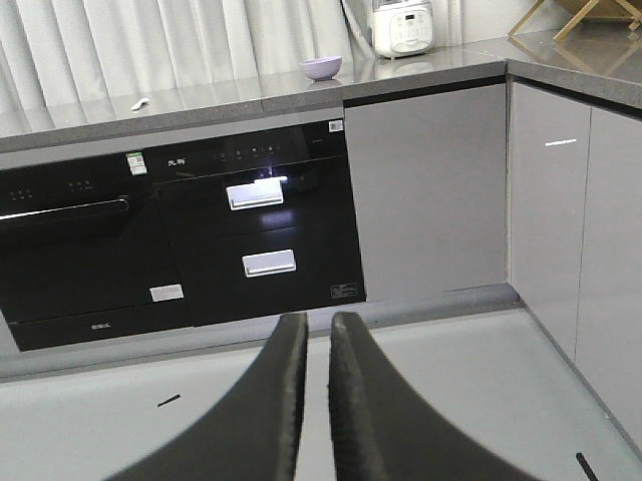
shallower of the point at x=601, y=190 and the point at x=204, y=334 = The point at x=601, y=190
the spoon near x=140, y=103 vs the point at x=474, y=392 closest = The point at x=474, y=392
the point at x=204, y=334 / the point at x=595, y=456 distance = 3.8ft
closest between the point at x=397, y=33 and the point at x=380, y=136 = The point at x=380, y=136
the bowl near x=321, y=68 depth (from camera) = 4.9ft
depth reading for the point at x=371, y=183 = 4.9ft
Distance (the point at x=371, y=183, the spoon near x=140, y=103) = 2.5ft
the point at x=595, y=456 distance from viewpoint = 3.7ft
